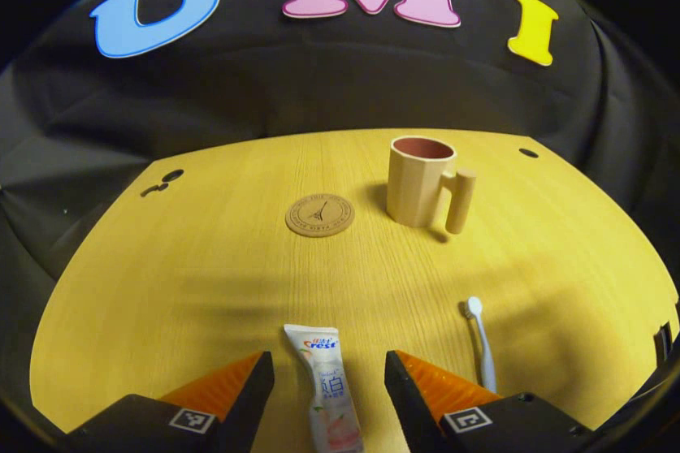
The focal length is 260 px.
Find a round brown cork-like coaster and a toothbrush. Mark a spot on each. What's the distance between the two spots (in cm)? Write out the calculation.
Round brown cork-like coaster: at (320, 216), depth ~ 34.5 cm
Toothbrush: at (472, 307), depth ~ 20.6 cm
Gap in the image plane ~ 17.9 cm
Depth gap = 34.5 - 20.6 = 13.9 cm
Distance = sqrt(gap in the image plane**2 + depth gap**2) = sqrt(17.9**2 + 13.9**2) = 22.7 cm
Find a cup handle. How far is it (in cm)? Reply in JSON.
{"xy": [457, 181], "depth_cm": 22.1}
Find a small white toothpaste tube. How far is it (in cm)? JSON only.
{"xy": [314, 339], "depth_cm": 19.4}
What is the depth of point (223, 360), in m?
0.20
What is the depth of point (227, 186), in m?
0.43
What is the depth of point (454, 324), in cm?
21.0
